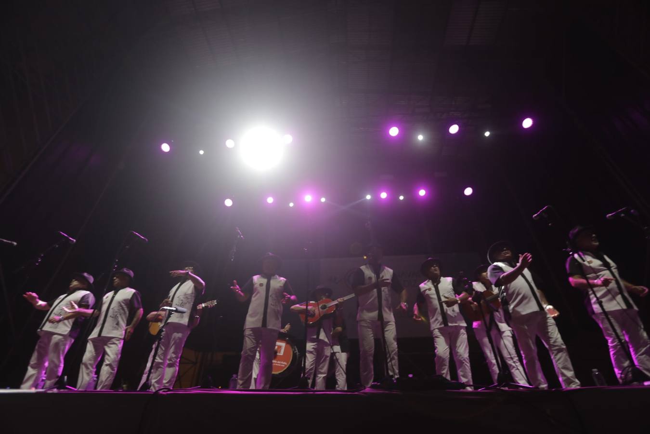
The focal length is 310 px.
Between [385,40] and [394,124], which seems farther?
[394,124]

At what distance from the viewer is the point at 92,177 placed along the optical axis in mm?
5203

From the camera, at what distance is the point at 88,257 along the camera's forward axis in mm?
5285

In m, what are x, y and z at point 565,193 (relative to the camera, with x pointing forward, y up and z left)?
(5.52, 0.42, -4.31)

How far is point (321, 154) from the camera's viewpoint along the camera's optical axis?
26.9 ft

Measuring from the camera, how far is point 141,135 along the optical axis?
6.11 metres

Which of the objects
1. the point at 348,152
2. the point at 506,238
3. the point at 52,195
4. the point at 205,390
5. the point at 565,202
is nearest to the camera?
the point at 205,390

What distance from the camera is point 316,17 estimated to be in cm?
541

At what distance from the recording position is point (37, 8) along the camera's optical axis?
416 cm

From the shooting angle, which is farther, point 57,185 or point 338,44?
point 338,44

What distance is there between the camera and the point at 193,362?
6496 millimetres

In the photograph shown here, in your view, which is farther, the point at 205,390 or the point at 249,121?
the point at 249,121

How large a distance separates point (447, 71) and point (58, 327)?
7.92 m

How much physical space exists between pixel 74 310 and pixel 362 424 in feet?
14.4

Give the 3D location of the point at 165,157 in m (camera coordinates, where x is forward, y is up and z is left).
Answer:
(6.68, 1.29, 3.47)

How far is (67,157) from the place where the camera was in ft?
15.1

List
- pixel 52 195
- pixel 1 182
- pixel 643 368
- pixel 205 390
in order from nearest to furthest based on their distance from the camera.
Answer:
pixel 205 390
pixel 643 368
pixel 1 182
pixel 52 195

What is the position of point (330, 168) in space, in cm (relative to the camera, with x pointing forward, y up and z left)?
(855, 136, -14)

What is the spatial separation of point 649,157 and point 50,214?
8218 mm

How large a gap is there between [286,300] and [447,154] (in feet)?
20.1

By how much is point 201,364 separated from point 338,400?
12.4ft

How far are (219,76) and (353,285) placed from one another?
5.18 metres

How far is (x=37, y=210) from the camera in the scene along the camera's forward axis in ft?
14.0
